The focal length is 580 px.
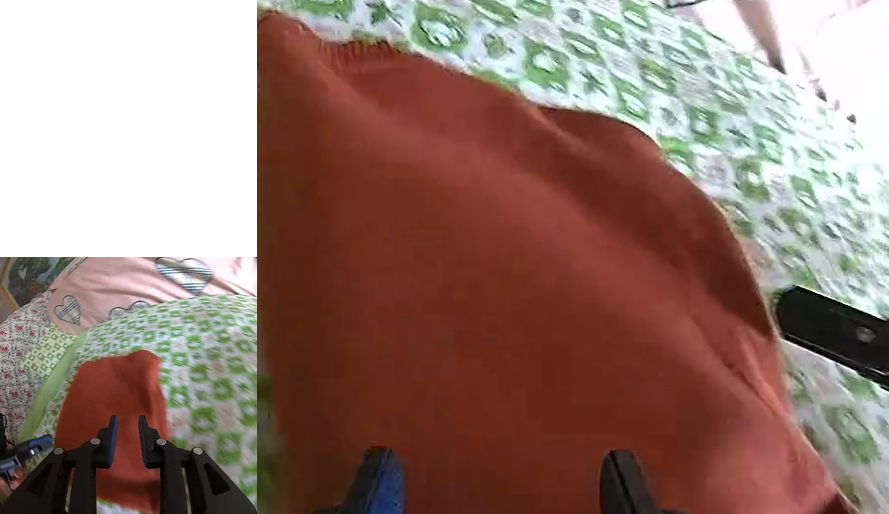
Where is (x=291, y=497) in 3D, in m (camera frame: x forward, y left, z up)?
(0.121, 0.069, -0.059)

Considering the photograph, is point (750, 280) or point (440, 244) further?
point (750, 280)

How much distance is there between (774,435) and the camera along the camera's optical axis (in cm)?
22.7

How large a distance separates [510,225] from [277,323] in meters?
0.098

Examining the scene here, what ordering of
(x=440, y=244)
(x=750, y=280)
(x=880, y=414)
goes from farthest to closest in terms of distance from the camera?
(x=880, y=414) → (x=750, y=280) → (x=440, y=244)

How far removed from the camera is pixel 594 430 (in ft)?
0.574

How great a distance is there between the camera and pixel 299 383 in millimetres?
136

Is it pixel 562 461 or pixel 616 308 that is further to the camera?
pixel 616 308

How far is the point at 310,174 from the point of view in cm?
17.7

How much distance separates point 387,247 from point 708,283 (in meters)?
0.160

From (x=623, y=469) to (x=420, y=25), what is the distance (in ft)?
1.101

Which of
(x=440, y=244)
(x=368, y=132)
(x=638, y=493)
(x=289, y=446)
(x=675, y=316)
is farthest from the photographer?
(x=675, y=316)

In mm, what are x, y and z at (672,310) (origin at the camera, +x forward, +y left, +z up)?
(240, -42, -22)

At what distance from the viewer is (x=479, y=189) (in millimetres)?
224

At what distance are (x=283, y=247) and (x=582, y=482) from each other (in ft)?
0.373

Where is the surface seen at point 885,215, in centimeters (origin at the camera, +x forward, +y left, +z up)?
(62.5, -38.0, 5.7)

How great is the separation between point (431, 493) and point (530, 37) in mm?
360

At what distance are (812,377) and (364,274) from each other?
0.964ft

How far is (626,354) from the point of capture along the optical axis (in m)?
0.204

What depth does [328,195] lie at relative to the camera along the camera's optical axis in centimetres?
17.4

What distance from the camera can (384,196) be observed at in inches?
7.40

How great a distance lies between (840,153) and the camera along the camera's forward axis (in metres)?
0.663

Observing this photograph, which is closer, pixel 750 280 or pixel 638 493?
pixel 638 493
